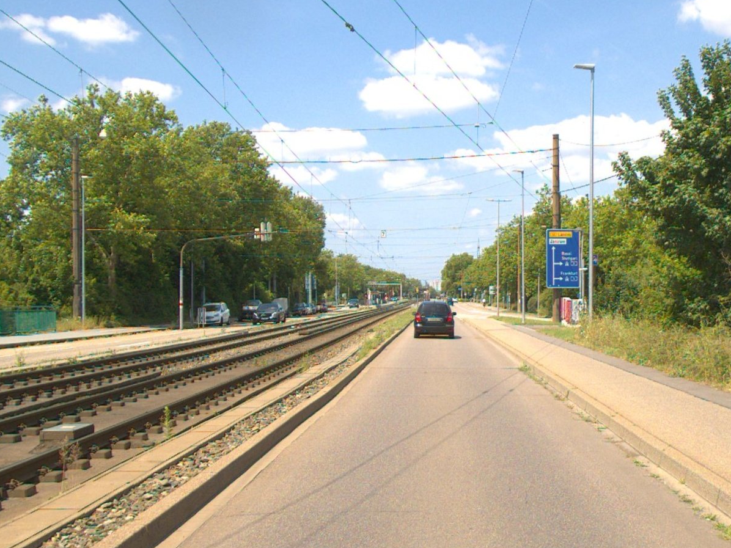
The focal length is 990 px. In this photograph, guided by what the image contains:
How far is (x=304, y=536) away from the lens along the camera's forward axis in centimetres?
657

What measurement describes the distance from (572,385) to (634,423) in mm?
5275

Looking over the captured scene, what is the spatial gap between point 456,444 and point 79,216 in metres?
55.0

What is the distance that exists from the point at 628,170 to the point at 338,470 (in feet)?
39.0

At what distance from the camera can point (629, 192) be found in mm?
20703

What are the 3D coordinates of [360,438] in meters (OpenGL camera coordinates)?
(-0.05, -1.82, -11.45)

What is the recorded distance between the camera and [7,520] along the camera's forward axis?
7254 mm

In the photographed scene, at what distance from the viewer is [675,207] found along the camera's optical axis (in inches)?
733

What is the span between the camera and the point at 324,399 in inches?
606

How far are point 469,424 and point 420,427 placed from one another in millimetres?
778

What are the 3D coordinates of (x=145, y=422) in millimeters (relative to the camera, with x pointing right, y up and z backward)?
(-2664, -1721, -12247)

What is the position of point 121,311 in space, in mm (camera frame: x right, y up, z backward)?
(-16460, -2434, -68729)

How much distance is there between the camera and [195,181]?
257 feet

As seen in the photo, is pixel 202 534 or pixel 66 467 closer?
pixel 202 534

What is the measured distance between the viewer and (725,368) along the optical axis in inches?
614

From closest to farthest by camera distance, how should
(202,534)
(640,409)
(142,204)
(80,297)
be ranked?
(202,534), (640,409), (80,297), (142,204)

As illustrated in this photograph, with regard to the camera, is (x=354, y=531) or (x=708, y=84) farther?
(x=708, y=84)

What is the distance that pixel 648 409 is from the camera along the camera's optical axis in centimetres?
1274

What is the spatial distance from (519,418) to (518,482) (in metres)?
4.97

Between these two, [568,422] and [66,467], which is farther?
[568,422]

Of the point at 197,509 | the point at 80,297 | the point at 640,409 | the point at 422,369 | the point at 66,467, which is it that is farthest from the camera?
the point at 80,297

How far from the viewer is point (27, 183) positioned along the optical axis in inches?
2572

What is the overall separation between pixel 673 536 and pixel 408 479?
2.81 meters
